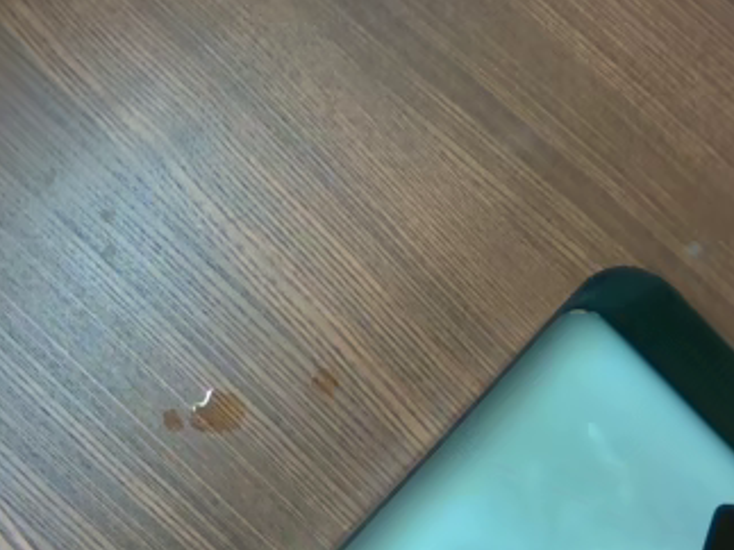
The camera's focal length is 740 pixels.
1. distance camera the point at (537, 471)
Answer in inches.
11.3 inches from the camera.
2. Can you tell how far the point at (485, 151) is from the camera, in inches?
Maybe 12.6 inches.
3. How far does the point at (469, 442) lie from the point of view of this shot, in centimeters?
I'd say 28.5 centimeters.
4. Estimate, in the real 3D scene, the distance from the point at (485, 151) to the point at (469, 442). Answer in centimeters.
Approximately 12.4 centimeters.
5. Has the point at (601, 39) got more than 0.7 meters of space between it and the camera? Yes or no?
No.
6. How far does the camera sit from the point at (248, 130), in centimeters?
Looks like 30.3 centimeters.
